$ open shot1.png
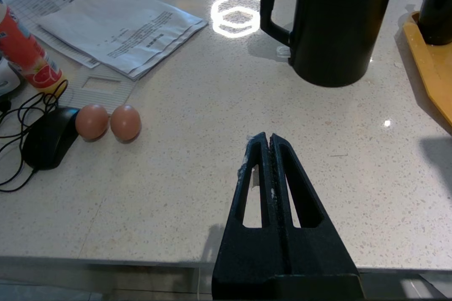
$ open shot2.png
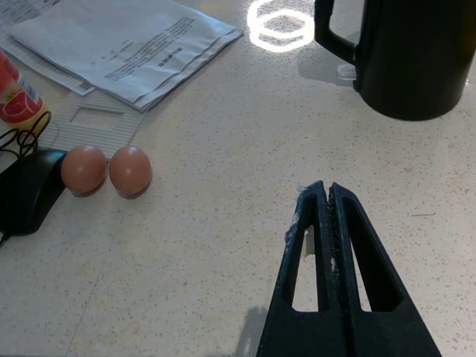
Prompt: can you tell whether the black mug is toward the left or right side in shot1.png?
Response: right

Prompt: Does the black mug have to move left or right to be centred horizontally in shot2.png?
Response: left

